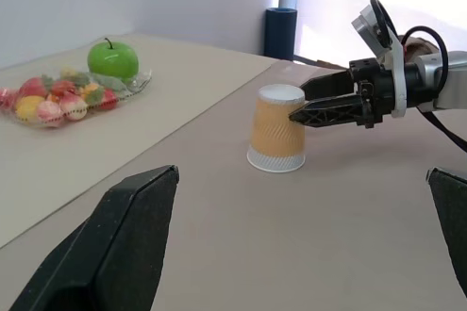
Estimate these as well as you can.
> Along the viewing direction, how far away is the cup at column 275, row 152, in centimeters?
43
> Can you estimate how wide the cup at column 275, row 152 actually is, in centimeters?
6
